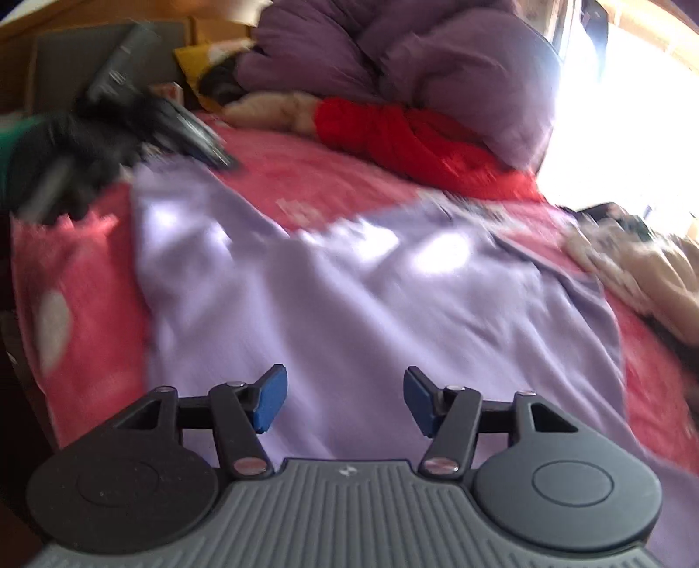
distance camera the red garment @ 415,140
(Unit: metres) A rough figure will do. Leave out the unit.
0.57
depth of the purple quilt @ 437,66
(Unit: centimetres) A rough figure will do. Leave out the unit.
52
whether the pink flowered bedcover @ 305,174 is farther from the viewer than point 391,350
yes
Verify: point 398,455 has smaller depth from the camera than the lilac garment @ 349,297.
yes
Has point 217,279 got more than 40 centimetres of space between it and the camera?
no
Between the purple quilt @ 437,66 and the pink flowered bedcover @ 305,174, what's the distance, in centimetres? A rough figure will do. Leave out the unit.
37
